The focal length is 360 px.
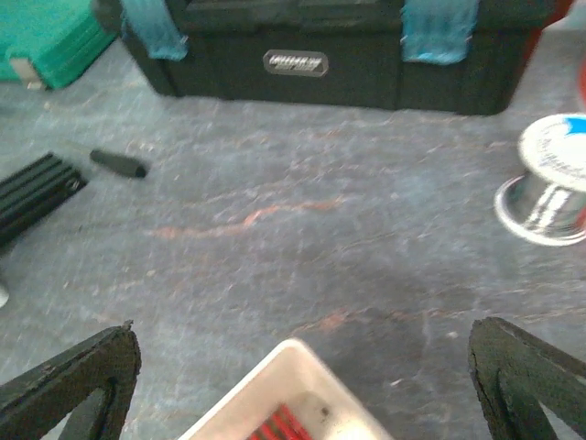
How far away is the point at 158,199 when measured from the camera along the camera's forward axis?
1.099 feet

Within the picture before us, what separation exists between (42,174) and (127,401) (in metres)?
0.34

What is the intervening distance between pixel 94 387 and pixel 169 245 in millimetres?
233

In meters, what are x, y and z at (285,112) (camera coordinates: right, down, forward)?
(-0.006, -0.112, 0.376)

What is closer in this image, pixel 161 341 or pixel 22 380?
pixel 22 380

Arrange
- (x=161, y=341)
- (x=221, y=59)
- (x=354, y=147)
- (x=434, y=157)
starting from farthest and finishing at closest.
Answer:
(x=221, y=59), (x=354, y=147), (x=434, y=157), (x=161, y=341)

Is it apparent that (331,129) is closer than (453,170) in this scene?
No

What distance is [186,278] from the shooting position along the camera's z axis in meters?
0.28

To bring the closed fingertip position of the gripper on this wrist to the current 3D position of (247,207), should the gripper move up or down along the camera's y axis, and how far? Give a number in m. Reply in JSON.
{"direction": "up", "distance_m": 0.042}

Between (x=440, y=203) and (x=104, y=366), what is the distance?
258mm

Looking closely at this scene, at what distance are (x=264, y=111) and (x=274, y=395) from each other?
11.34 inches

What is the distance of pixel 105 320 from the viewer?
0.27m

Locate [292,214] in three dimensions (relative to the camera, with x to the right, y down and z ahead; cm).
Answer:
(0.2, -0.4, 29.8)

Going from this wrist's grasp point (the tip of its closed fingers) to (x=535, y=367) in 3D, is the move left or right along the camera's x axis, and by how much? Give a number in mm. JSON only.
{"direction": "right", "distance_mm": 46}

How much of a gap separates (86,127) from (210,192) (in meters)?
0.22

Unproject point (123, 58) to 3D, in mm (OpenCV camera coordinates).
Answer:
(-244, -233, 513)

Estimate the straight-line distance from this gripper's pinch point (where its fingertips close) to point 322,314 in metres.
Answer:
0.15

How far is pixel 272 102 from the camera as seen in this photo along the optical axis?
0.39 meters

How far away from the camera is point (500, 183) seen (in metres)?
0.28

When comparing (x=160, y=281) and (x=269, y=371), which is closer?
(x=269, y=371)

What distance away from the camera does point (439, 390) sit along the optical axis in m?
0.21

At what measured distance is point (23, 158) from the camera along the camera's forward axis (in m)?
0.41

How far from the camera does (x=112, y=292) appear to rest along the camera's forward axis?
0.934 ft

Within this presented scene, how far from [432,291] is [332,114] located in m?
0.20

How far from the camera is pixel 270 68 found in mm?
344

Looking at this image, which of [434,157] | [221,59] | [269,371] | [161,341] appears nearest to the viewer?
[269,371]

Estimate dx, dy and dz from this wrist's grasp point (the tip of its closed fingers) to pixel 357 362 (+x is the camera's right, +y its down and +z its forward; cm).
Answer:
(4.1, 5.7, 12.7)
